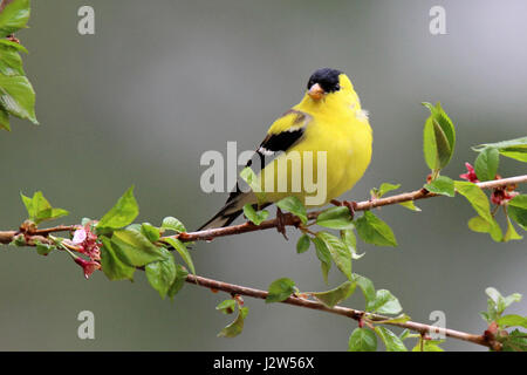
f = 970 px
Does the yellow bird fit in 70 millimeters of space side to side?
Yes
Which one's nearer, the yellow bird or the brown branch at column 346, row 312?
The brown branch
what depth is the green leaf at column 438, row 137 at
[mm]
390 millimeters
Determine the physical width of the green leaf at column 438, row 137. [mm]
13 millimeters
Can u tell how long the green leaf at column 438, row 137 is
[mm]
27 millimeters
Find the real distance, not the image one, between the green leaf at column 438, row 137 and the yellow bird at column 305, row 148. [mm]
114 millimeters
